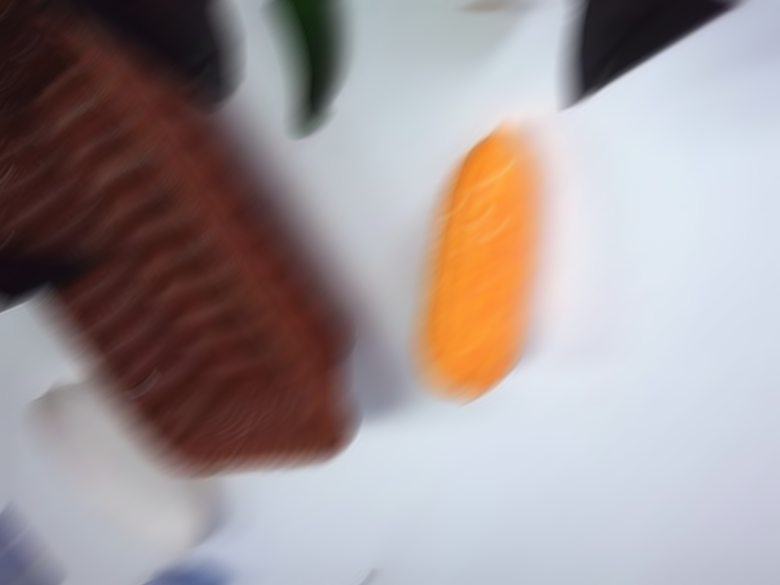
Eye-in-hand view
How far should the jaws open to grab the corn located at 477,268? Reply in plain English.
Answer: My estimate is 4.4 centimeters.
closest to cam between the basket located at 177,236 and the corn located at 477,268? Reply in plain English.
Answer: It's the corn.
